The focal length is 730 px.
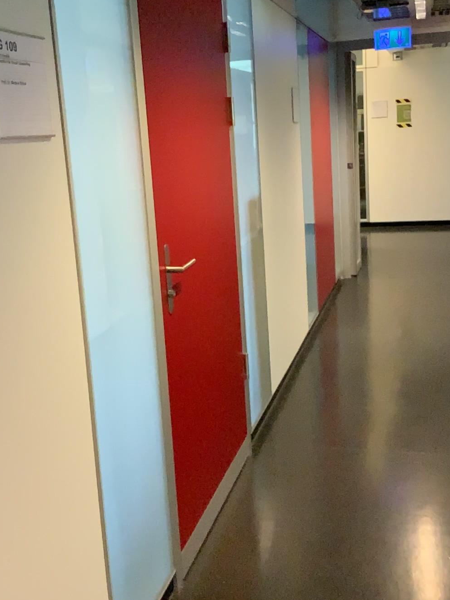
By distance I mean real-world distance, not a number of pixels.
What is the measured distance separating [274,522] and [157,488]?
0.70 m

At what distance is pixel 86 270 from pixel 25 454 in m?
0.48

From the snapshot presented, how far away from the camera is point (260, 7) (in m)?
3.57

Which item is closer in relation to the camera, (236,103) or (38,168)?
(38,168)

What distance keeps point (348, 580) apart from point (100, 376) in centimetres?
118

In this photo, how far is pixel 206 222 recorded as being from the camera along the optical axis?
2.80 m

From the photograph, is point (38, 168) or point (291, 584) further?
point (291, 584)

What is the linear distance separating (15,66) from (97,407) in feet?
2.76

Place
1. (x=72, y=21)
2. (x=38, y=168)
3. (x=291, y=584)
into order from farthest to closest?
1. (x=291, y=584)
2. (x=72, y=21)
3. (x=38, y=168)

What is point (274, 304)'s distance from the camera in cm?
400

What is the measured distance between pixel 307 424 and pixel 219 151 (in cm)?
151

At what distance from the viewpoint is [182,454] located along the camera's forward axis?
2.51 m

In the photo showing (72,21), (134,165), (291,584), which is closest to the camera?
(72,21)

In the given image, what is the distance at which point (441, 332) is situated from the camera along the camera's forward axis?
4.98m

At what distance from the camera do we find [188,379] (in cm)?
259

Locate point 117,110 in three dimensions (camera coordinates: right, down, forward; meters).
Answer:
(-0.29, -0.50, 1.91)

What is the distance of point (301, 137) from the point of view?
191 inches

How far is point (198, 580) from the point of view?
2.50 metres

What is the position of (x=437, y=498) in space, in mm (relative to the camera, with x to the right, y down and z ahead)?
(838, 781, 2924)

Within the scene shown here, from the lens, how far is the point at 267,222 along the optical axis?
12.6ft

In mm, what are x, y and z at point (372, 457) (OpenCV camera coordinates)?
(658, 701, 3295)

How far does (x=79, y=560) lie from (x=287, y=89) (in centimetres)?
326
